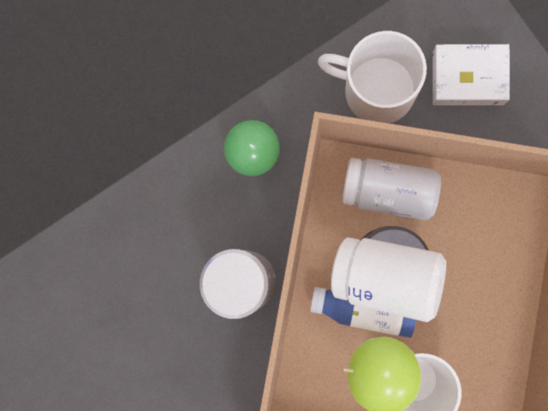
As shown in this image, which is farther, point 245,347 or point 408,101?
point 245,347

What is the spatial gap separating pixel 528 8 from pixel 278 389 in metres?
1.17

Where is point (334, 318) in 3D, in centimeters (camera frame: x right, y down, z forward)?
(7.0, 13.1, 75.6)

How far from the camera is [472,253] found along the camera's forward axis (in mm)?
781

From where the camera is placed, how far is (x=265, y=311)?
0.80 m

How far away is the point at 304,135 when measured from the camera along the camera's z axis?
0.81m

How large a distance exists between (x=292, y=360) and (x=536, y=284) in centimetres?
30.4

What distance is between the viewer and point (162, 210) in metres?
0.82

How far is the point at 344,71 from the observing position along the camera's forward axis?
79.1cm

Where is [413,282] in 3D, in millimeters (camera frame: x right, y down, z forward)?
(135, 74, 630)

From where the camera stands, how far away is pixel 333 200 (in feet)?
2.63

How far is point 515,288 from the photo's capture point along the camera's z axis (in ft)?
2.54

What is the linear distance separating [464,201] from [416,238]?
0.11 m

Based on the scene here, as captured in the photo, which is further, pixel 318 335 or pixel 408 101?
pixel 318 335

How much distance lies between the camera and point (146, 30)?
160.2 cm

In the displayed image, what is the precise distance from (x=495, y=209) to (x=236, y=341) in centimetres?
35.2

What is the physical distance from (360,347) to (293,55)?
1.03 m

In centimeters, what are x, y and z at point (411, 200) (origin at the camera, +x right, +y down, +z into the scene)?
(15.5, -0.5, 73.6)

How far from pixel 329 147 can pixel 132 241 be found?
273 millimetres

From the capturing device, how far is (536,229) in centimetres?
77.7
